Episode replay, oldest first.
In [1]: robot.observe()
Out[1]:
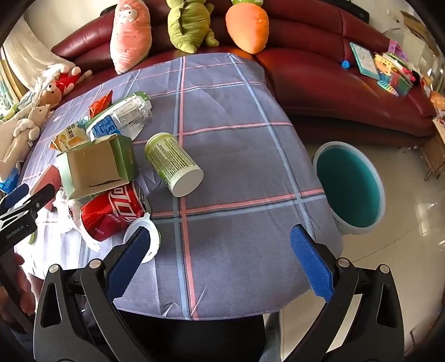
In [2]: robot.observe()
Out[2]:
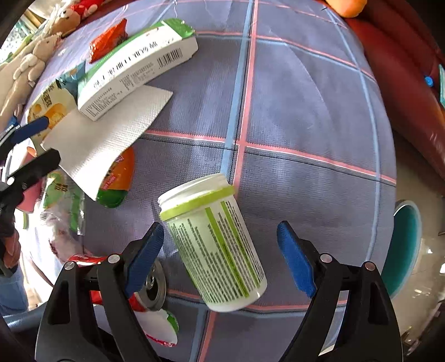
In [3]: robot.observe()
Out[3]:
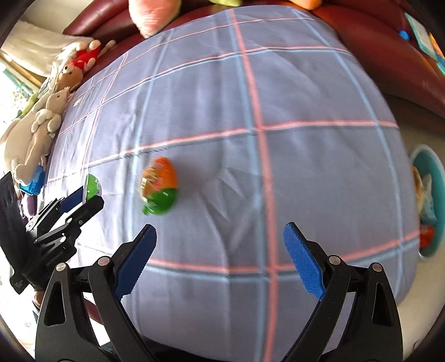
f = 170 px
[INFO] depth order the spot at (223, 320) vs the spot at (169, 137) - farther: the spot at (169, 137)
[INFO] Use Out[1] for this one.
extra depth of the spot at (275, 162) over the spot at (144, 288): 3.3 inches
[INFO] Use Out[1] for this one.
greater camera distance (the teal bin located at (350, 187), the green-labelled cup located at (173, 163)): the teal bin
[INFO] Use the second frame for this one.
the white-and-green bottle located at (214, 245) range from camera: 3.6 inches
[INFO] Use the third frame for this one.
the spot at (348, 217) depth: 5.2 inches
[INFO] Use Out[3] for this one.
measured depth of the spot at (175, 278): 6.5 inches
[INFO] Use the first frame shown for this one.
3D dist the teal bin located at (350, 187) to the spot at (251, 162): 14.3 inches
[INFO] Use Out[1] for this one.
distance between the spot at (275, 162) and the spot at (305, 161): 2.1 inches
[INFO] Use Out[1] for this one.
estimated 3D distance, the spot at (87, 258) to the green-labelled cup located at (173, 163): 8.2 inches
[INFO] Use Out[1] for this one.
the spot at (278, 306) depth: 6.3 inches
